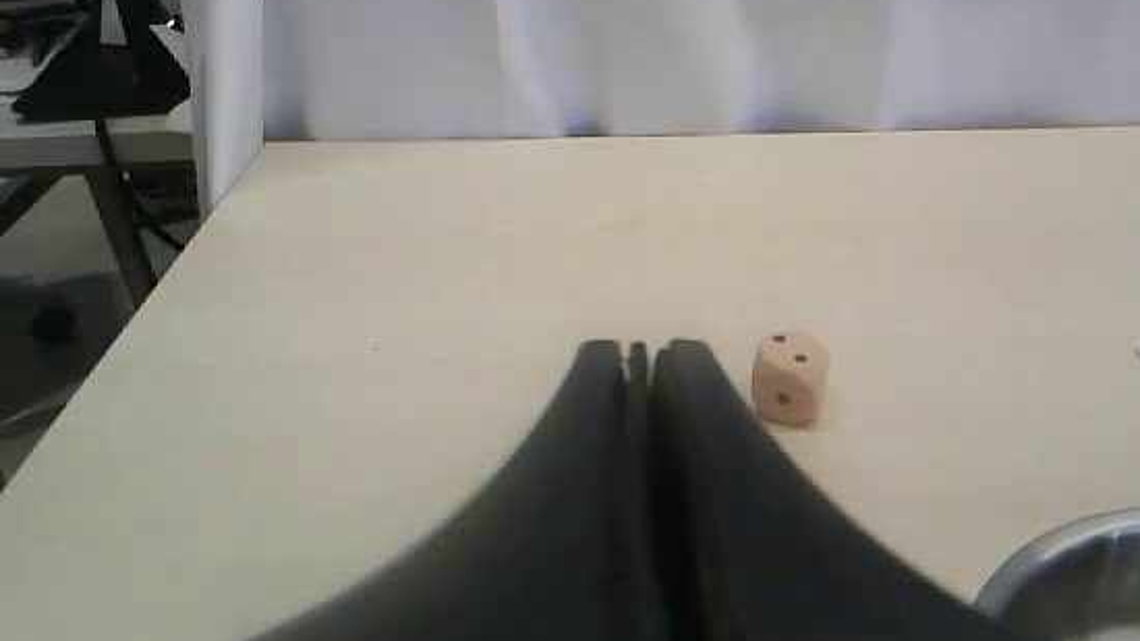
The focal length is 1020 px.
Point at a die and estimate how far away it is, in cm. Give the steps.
Location: (790, 370)
Edges: (782, 421), (795, 333)
Size in pixels = √((795 − 782)² + (421 − 333)²) = 89 px
Actual size ≈ 3.7 cm
Distance = focal length × actual size / size in pixels = 1020 × 3.7 / 89 = 42.4 cm
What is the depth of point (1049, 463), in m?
0.414
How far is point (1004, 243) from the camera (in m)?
0.565
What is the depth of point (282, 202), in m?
0.619
